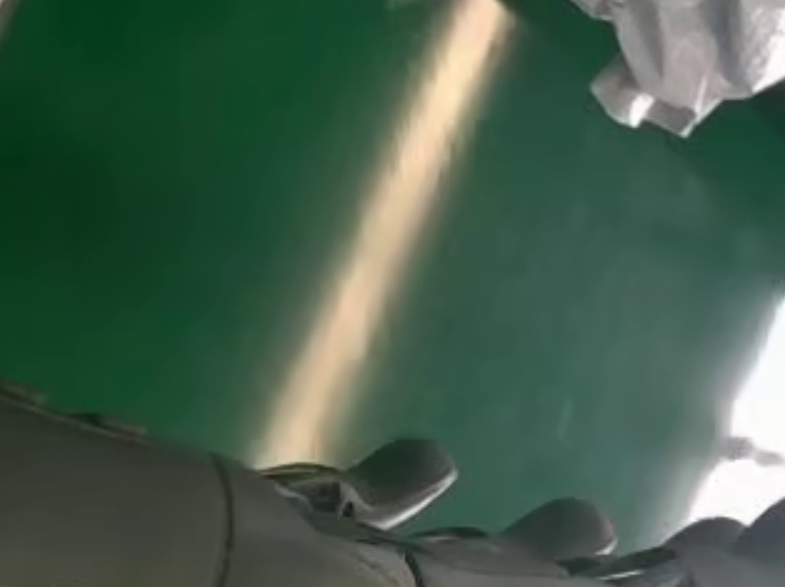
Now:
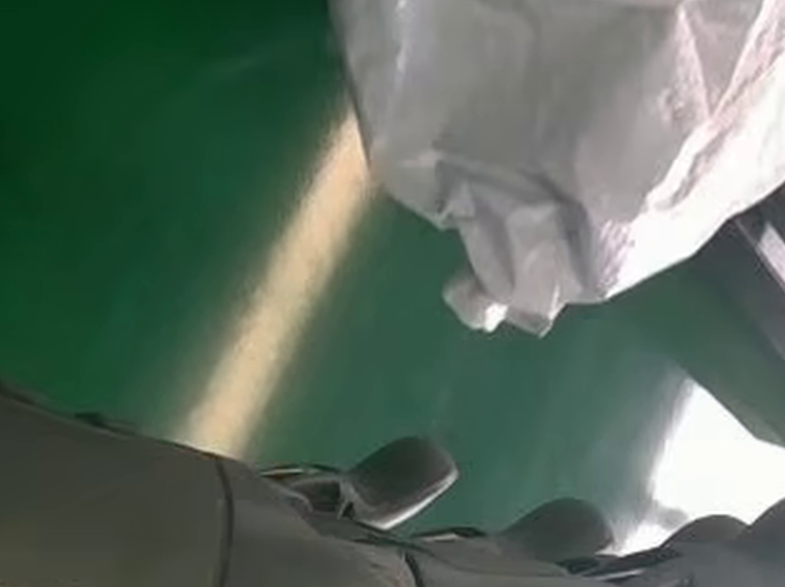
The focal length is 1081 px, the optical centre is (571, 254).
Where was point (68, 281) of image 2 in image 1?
[280, 202]
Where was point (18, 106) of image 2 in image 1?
[234, 35]
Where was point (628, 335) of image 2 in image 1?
[770, 252]
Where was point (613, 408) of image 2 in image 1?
[757, 324]
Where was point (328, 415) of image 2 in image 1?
[505, 331]
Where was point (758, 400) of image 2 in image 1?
out of view
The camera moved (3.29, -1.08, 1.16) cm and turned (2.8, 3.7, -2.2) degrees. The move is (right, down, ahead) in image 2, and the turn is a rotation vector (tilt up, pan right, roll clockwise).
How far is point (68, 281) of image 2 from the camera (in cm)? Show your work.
Match in image 1: (280, 202)
Lens distortion: small
With the camera's turn undone = (280, 202) rotated by (-2.8, -3.7, 2.2) degrees = (205, 242)
Shift in x = 205 - 68 = 137 px
Pixels from centre = 205 - 571 = -366 px
Depth = (focal length * move right - pixels from centre * move ahead) / shift = (1081 * 3.29 - (-366) * 1.16) / 137 = (3556.49 - (-424.56)) / 137 = 3981.05 / 137 = 29.1 cm
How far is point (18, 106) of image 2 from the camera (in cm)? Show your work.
Match in image 1: (234, 35)
Lens distortion: small
With the camera's turn undone = (234, 35) rotated by (-2.8, -3.7, 2.2) degrees = (167, 71)
Shift in x = 167 - 18 = 149 px
Pixels from centre = 167 - 571 = -404 px
Depth = (focal length * move right - pixels from centre * move ahead) / shift = (1081 * 3.29 - (-404) * 1.16) / 149 = (3556.49 - (-468.64)) / 149 = 4025.13 / 149 = 27.0 cm
